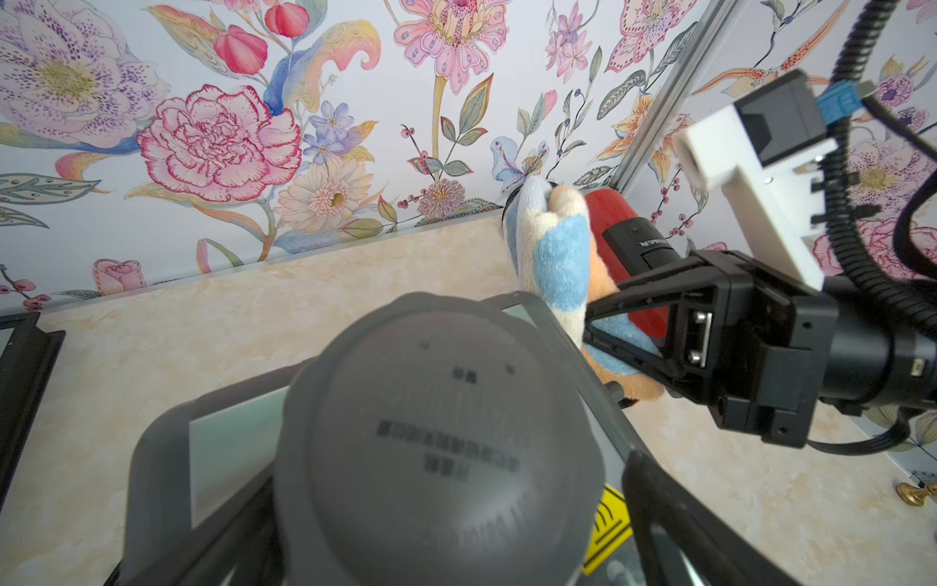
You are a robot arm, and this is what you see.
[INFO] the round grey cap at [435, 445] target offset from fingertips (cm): 1 left / 4 up / 2 back
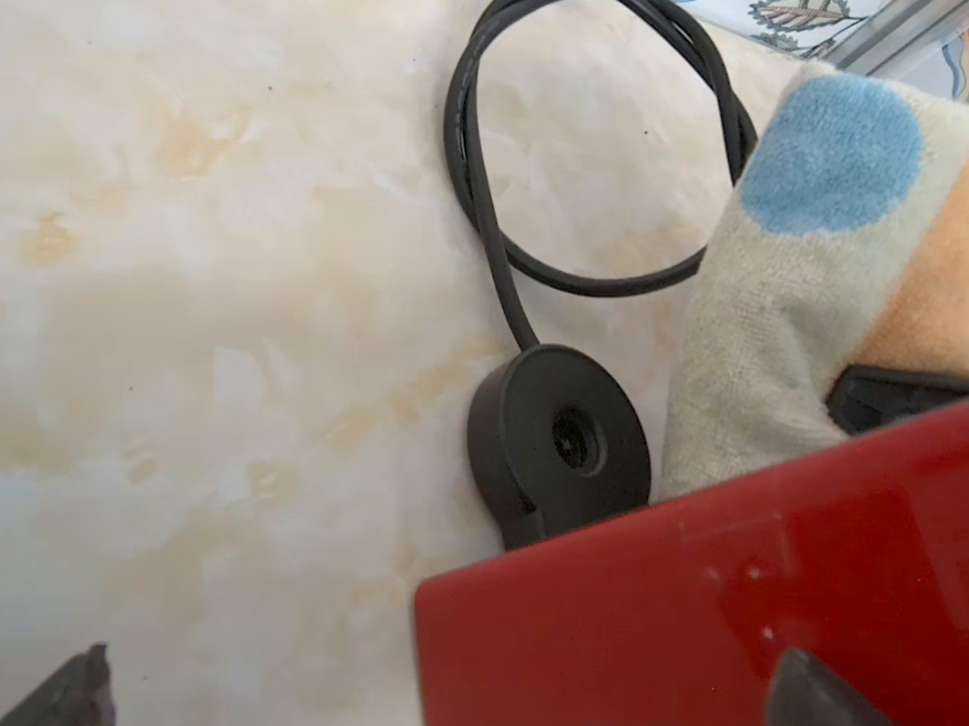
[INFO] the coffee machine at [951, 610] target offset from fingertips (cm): 6 right / 2 up / 0 back
